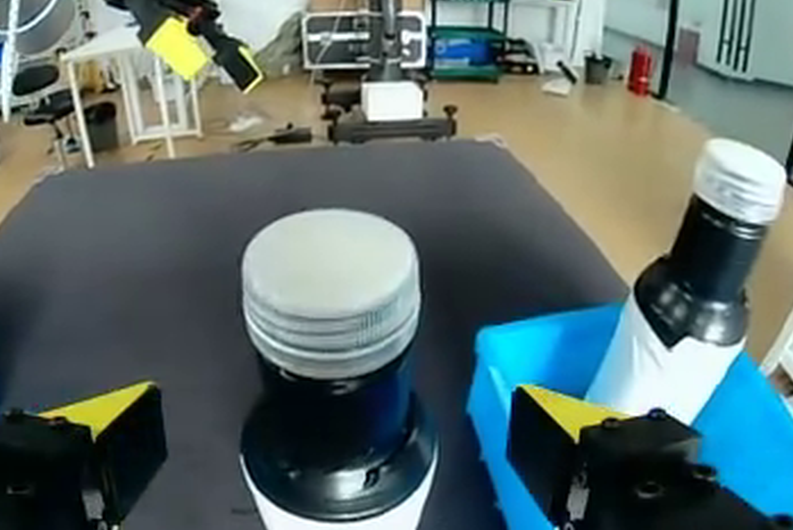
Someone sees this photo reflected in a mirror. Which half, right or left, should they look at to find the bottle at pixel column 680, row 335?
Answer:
left
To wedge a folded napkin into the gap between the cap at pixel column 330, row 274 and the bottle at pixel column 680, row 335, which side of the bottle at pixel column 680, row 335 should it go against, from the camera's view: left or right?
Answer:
left
